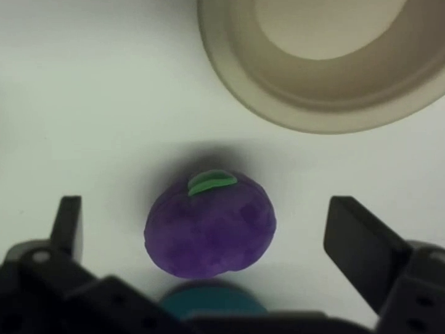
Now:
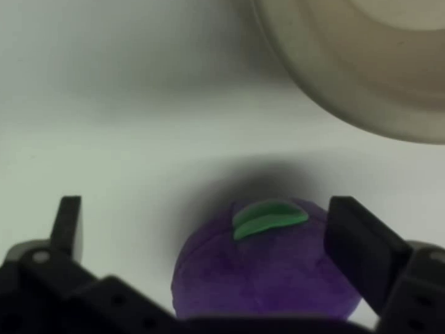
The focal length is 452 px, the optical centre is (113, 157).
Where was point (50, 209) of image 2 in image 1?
[56, 178]
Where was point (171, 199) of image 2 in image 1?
[146, 172]
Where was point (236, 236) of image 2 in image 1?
[190, 195]
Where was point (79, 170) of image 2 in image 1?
[79, 149]
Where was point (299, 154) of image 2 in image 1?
[237, 141]
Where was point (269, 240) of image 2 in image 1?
[211, 196]
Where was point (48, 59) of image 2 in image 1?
[62, 67]
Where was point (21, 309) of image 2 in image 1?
on the gripper
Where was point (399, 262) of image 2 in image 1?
on the gripper
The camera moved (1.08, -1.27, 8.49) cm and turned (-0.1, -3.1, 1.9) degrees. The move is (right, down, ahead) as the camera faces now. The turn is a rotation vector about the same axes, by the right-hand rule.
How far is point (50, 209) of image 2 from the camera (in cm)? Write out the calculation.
Match in image 1: (56, 178)
Lens distortion: small
Corrected for the turn = (56, 178) rotated by (0.1, 3.1, -1.9) degrees = (81, 179)
Shift in x = 81 - 50 = 31 px
Pixels from centre = 81 - 113 = -32 px
Depth = (focal length * move right - pixels from centre * move ahead) / shift = (452 * 1.08 - (-32) * 8.49) / 31 = (488.16 - (-271.68)) / 31 = 759.84 / 31 = 24.5 cm
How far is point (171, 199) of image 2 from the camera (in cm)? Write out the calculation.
Match in image 1: (146, 172)
Lens distortion: small
Corrected for the turn = (146, 172) rotated by (0.1, 3.1, -1.9) degrees = (171, 170)
Shift in y = 170 - 199 = -29 px
Pixels from centre = 170 - 157 = 13 px
Depth = (focal length * move down - pixels from centre * move ahead) / shift = (452 * (-1.27) - 13 * 8.49) / (-29) = (-574.04 - 110.37) / (-29) = -684.41 / (-29) = 23.6 cm
